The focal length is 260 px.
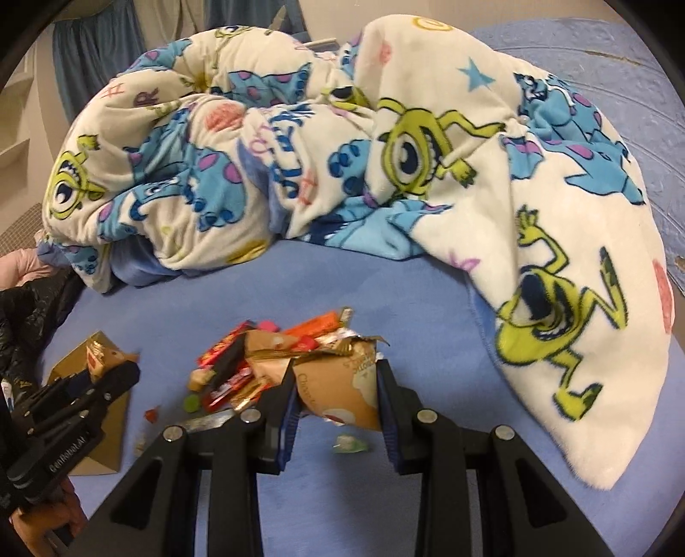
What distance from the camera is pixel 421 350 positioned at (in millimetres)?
209

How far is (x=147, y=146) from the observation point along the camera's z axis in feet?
1.053

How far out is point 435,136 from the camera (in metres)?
0.302

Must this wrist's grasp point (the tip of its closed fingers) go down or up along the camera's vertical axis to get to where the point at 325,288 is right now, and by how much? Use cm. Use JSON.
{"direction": "up", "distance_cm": 4.5}

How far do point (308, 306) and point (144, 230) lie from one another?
1.043 ft

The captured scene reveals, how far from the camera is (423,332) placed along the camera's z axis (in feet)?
0.728

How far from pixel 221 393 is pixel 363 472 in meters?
0.150

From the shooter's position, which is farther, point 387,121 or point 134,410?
point 387,121

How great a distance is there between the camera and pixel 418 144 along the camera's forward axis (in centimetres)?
32.5

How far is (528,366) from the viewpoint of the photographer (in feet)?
0.435

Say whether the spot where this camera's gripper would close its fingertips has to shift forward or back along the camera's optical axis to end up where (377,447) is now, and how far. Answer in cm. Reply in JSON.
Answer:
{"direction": "forward", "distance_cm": 3.4}

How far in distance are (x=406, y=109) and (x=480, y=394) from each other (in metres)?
0.358

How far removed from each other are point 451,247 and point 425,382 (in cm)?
12.6

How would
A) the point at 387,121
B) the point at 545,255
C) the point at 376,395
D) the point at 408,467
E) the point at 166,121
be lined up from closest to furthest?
the point at 408,467 → the point at 376,395 → the point at 545,255 → the point at 387,121 → the point at 166,121

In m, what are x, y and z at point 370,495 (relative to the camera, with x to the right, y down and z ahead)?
(0.022, 0.134, 0.138)

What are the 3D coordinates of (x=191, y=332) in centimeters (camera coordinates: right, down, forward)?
(-19.7, 5.0, 31.3)

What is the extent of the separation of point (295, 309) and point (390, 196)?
20.8 centimetres

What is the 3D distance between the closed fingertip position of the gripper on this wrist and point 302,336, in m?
0.115

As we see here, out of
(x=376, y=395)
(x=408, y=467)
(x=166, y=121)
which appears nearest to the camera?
(x=408, y=467)

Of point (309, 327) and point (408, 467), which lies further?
point (309, 327)

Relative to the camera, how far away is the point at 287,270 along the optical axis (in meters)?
0.356

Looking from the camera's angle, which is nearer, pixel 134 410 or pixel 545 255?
pixel 545 255

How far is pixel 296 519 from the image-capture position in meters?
0.133

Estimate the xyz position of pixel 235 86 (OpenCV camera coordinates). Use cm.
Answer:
(-21.6, -44.3, 39.3)

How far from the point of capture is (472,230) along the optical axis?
226 millimetres

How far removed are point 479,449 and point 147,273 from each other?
0.576 meters

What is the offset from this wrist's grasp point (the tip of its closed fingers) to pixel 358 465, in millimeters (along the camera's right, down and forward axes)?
(13, 83, 28)
